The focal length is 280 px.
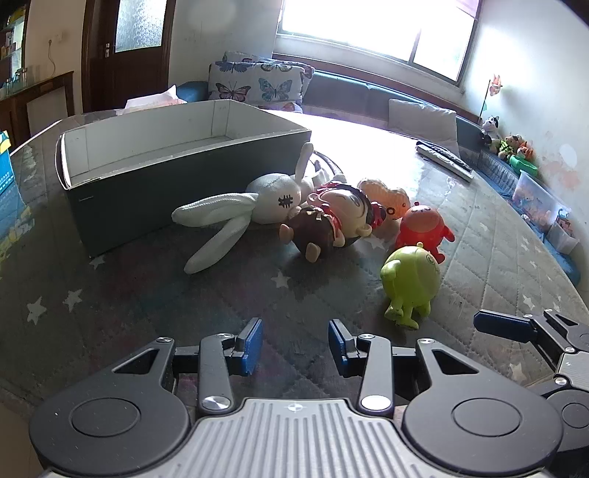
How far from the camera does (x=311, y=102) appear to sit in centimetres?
171.2

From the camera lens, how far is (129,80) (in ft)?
5.420

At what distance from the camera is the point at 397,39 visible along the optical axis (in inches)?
76.67

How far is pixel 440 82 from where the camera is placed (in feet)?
6.946

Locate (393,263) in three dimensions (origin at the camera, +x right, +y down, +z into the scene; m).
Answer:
(0.070, 0.005, 0.189)

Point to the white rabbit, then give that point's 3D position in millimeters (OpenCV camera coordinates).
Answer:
(239, 210), at (-44, -37, 208)

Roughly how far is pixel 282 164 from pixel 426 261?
0.198 m

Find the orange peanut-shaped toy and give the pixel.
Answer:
(387, 200)

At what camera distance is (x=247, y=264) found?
8.58 inches

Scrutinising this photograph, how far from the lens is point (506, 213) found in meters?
0.447

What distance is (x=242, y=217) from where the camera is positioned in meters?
0.214

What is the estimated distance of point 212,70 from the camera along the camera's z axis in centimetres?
137.5

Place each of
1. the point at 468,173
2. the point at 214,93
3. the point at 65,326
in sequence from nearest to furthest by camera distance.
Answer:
the point at 65,326 → the point at 468,173 → the point at 214,93

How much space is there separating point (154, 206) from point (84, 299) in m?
0.098

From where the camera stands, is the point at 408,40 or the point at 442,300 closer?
the point at 442,300

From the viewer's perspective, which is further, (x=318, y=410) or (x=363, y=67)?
(x=363, y=67)

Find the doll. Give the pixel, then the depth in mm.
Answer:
[331,221], 206 mm

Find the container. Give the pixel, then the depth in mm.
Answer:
(177, 166), 201 mm

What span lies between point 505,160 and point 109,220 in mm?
2456

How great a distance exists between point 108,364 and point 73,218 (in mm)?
111

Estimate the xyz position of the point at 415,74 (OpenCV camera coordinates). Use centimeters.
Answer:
(119.6, -182.8, 209.3)
